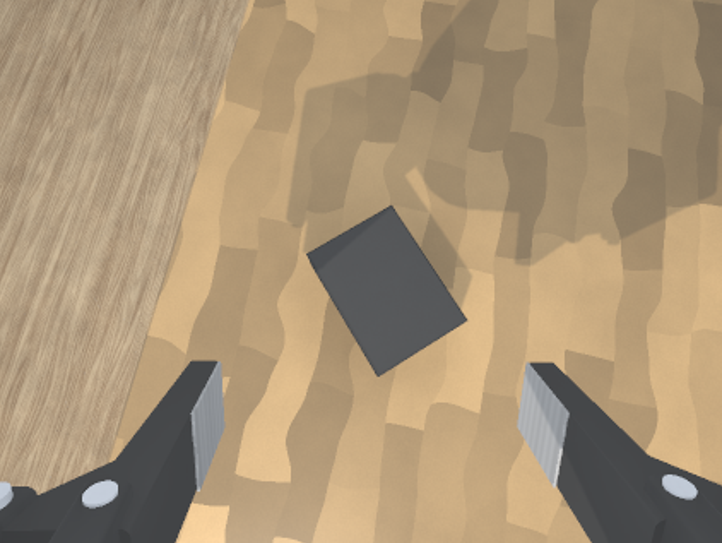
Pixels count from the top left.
[request] Give me the depth of the block at (385, 290). Roughly is fine.
[reply] 17 centimeters
[request] Give me the depth of point (120, 28). Roughly is fine.
[reply] 119 centimeters
[request] Give me the depth of point (611, 353). Roughly is fine.
[reply] 19 centimeters
[request] Give me the depth of point (221, 189). Roughly is fine.
[reply] 20 centimeters
[request] Give me the depth of point (635, 406). Roughly is fine.
[reply] 18 centimeters
[request] Give me the depth of point (596, 50). Roughly is fine.
[reply] 22 centimeters
[request] Estimate the distance from the camera to point (644, 196). Roughly is fine.
[reply] 20 centimeters
